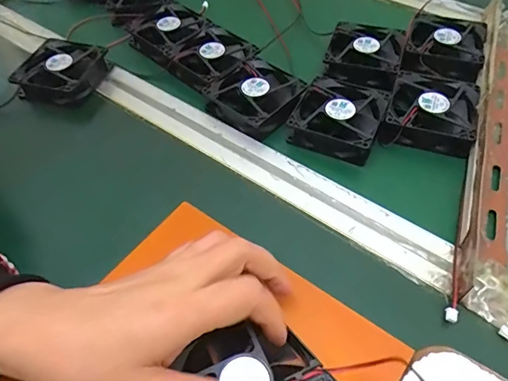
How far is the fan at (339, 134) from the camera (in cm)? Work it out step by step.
Edges: (291, 114), (374, 141)
Real size ≈ 8.6 cm
Size in pixels = √((374 - 291)² + (141 - 114)²) = 87 px
Focal length ≈ 420 px
Depth = focal length · real size / size in pixels = 420 · 8.6 / 87 = 41.5 cm
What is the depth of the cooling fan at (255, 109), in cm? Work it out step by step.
Edges: (214, 82), (285, 121)
Real size ≈ 8.3 cm
Size in pixels = √((285 - 214)² + (121 - 82)²) = 81 px
Depth = focal length · real size / size in pixels = 420 · 8.3 / 81 = 43.0 cm
